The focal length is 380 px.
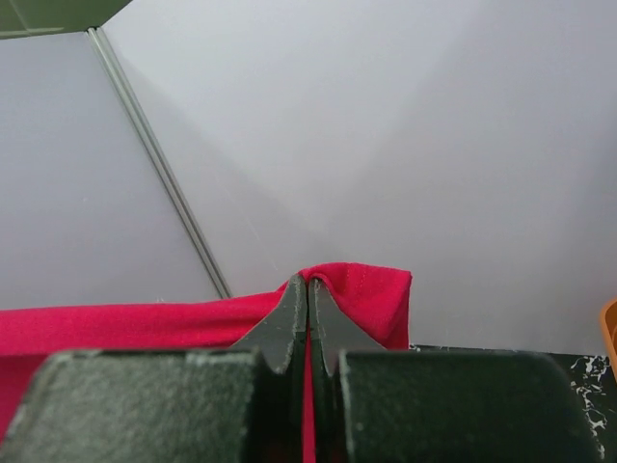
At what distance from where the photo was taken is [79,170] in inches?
34.04

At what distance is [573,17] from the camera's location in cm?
49.2

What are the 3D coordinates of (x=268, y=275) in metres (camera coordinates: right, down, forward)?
(-0.120, 0.108, 1.030)

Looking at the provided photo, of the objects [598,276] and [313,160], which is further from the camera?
[313,160]

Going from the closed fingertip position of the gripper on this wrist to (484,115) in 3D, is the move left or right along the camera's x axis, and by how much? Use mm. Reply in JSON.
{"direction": "right", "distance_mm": 275}

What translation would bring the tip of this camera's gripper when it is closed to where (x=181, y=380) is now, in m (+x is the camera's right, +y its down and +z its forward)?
(-0.009, -0.007, -0.117)

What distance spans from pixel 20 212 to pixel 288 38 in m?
0.645

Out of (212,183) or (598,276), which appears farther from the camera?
(212,183)

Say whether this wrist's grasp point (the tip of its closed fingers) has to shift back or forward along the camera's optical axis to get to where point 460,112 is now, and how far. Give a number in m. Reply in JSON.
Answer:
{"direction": "forward", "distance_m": 0.462}

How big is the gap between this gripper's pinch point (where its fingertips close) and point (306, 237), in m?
0.749

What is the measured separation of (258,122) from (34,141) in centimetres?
48.4

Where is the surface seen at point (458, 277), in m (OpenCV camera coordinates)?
(0.293, 0.084, 0.757)

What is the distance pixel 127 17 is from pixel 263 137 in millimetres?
426

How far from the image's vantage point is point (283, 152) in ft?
2.673

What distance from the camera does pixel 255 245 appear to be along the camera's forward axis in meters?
0.994

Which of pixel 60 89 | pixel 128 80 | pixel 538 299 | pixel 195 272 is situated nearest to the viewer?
pixel 538 299

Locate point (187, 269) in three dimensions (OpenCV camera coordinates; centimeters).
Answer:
(-35.4, 9.6, 106.8)

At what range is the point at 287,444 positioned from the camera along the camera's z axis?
6.3cm

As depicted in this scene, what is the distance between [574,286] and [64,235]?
1.026 m

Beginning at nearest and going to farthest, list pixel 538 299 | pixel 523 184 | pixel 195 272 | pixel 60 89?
pixel 523 184
pixel 538 299
pixel 60 89
pixel 195 272

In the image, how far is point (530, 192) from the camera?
2.022 ft

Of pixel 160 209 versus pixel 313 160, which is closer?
pixel 313 160

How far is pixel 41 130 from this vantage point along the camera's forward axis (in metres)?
0.814

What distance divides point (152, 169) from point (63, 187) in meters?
0.228

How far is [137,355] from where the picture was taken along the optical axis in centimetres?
3.4

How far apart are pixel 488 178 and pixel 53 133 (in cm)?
90.5

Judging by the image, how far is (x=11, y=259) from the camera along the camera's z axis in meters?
0.746
